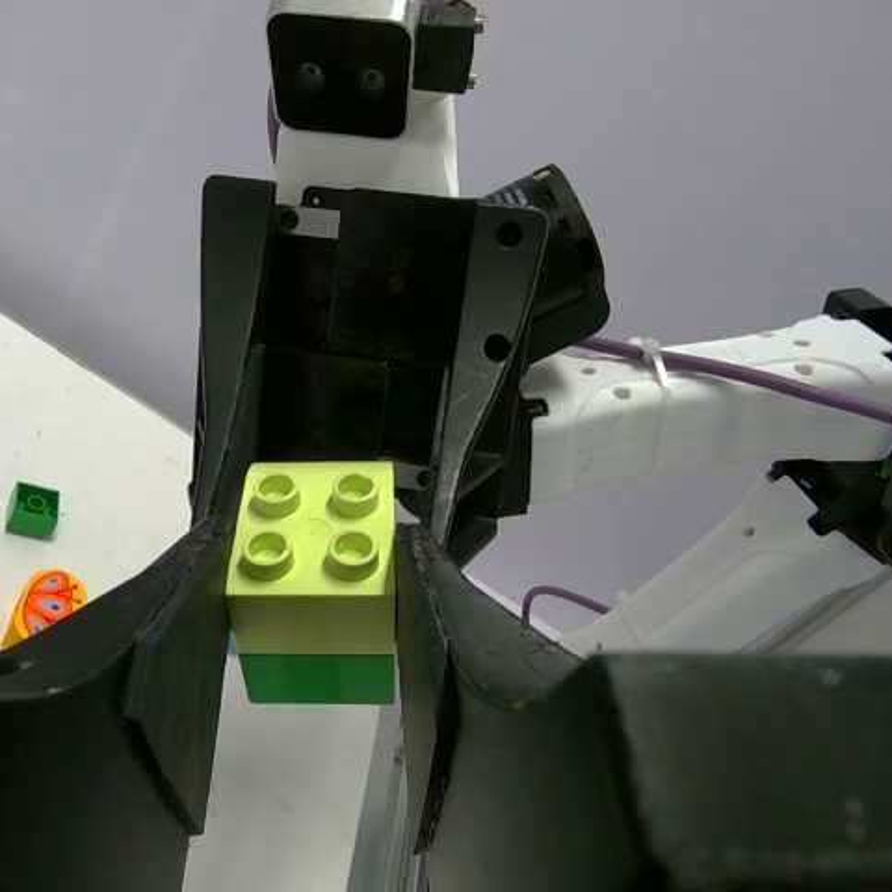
In this photo, the way the small green block at <34, 502> must go, left or right, to reach the lime-green brick at <311, 584> is right.
Pushing the small green block at <34, 502> to the green brick at <352, 679> moves it, in depth from the camera, closer
The displacement taking the green brick at <352, 679> to the lime-green brick at <311, 584>, expressed in the camera's left/right, up/down and forward/back, is 0.3 in left, 0.9 in up and 0.7 in back.
In image terms, the vertical direction the green brick at <352, 679> must move to reach the small green block at <34, 502> is up.
